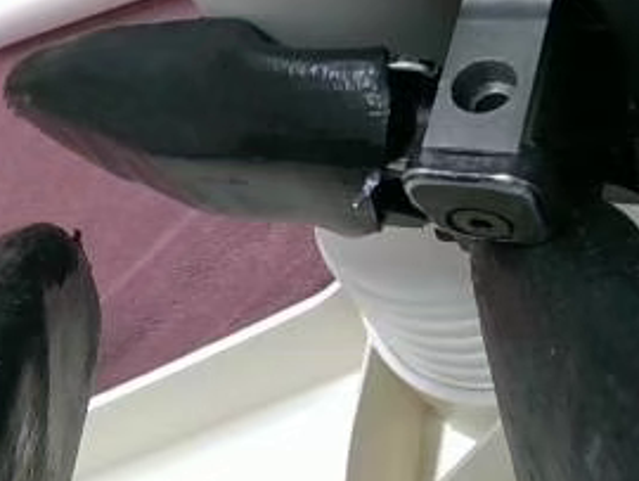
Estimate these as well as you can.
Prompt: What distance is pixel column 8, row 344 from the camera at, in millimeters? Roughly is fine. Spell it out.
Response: Seventy-two millimetres

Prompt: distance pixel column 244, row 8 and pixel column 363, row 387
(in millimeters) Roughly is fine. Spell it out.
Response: One hundred two millimetres

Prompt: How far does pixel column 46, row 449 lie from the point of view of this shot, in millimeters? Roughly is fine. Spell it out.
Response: Seventy-seven millimetres

